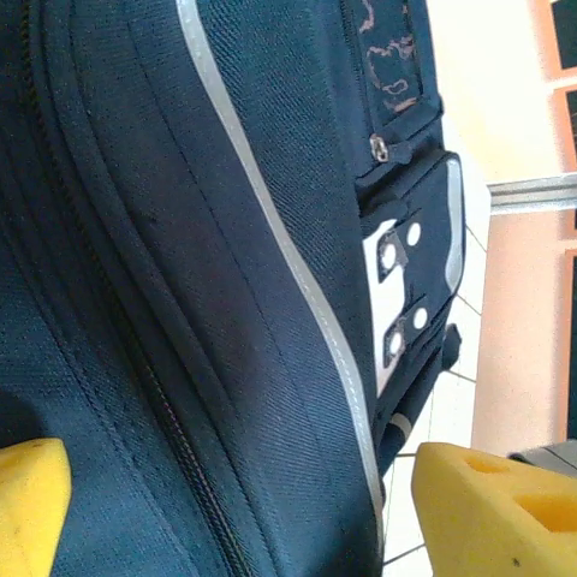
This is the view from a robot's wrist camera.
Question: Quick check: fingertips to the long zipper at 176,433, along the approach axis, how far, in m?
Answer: 0.009 m more.

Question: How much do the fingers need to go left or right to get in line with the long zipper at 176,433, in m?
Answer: It's 0.014 m left.

